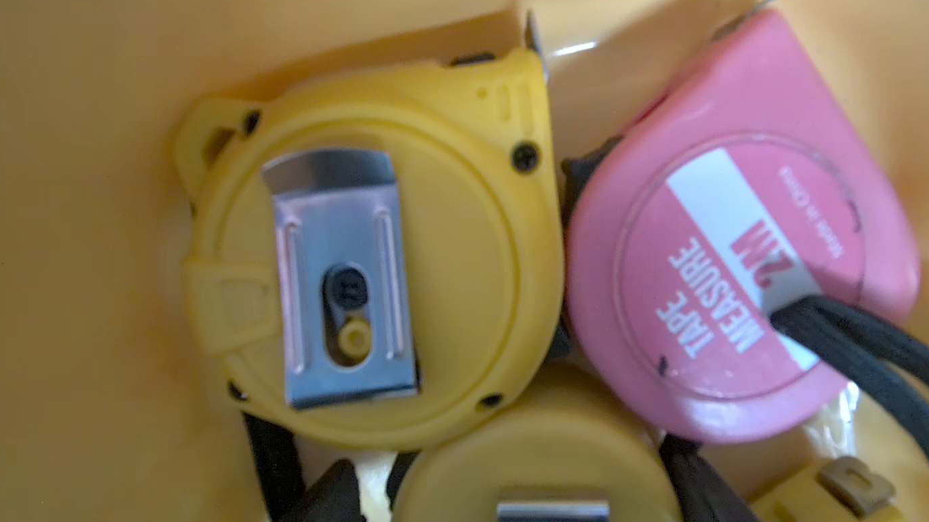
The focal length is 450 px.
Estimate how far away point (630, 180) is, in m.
0.07
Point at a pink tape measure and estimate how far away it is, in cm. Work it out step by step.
Location: (739, 209)
Edge pixels: (584, 351), (869, 155)
Size in pixels = √((869 − 584)² + (351 − 155)²) = 346 px
Real size ≈ 5.5 cm
Distance = focal length × real size / size in pixels = 450 × 5.5 / 346 = 7.2 cm
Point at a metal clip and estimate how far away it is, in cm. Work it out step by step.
Location: (347, 336)
Edge pixels: (280, 282), (404, 269)
Size in pixels = √((404 − 280)² + (282 − 269)²) = 125 px
Real size ≈ 1.9 cm
Distance = focal length × real size / size in pixels = 450 × 1.9 / 125 = 6.8 cm
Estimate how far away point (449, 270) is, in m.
0.07
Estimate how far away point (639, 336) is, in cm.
7.9
